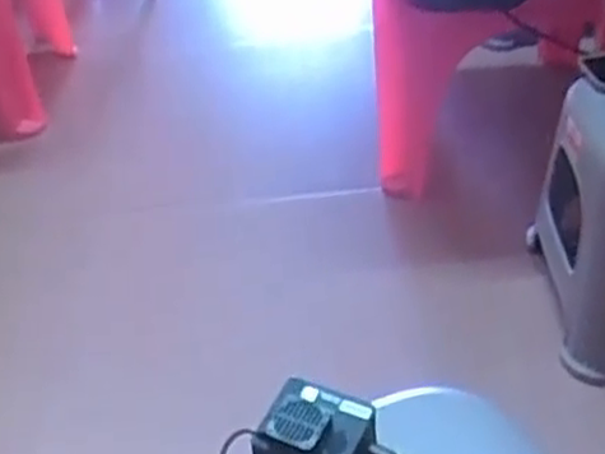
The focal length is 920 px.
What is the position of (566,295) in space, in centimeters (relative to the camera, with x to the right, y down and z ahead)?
(32.0, 8.2, 111.4)

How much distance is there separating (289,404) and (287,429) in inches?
0.75

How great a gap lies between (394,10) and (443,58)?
0.14 m

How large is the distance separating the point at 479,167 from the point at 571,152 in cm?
39.8

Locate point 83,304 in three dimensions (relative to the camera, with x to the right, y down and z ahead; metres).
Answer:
(-0.391, 0.137, 1.646)

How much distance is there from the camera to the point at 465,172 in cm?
154.4

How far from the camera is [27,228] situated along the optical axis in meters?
1.52

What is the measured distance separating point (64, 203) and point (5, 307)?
0.661ft

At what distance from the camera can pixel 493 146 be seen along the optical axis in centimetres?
156.0

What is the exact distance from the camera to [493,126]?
1.55 m

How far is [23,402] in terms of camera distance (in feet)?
5.38

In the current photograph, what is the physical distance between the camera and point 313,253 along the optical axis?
161.1cm

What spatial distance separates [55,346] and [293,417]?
1041 mm

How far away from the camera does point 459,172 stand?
5.041 ft

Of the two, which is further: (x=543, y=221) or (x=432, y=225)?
(x=432, y=225)

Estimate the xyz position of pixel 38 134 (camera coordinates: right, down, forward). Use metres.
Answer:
(-0.495, -0.174, 1.719)

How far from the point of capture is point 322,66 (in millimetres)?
2224

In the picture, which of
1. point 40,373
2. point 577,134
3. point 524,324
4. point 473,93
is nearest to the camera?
point 577,134

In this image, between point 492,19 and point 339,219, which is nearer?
point 492,19

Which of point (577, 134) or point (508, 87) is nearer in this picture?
point (577, 134)

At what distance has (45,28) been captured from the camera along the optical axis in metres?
1.83

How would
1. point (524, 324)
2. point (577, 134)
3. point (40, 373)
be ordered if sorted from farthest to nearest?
point (40, 373) > point (524, 324) > point (577, 134)

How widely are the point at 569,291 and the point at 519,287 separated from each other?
20.0 centimetres
